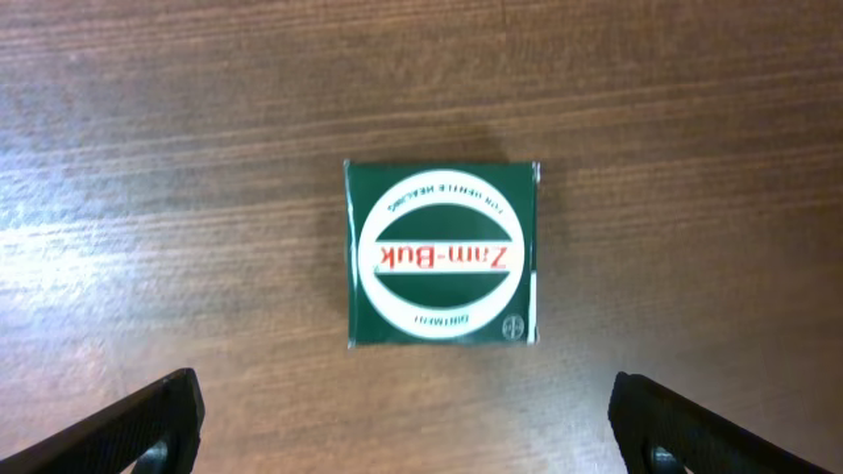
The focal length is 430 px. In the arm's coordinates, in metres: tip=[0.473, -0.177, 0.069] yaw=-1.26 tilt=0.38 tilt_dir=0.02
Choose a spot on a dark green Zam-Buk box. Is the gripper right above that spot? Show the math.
Dark green Zam-Buk box: pixel (440, 258)
Where the gripper would land: (401, 328)
Offset right in the image ≈ 0.013 m
Offset up in the image ≈ 0.024 m
Image right, in the arm's axes = (cos(yaw), sin(yaw)) = (cos(-1.26), sin(-1.26)) = (0.306, -0.952)
Image up, in the arm's axes = (-sin(yaw), cos(yaw)) = (0.952, 0.306)
Move = offset right · image right + offset up · image up = 0.013 · (0.306, -0.952) + 0.024 · (0.952, 0.306) = (0.027, -0.005) m
New position = tip + move = (0.473, -0.177) + (0.027, -0.005) = (0.500, -0.182) m
Length of the move = √(0.027² + (-0.005)²) = 0.027 m
Lined up (within 0.02 m)? 0.027 ≥ 0.02, so no
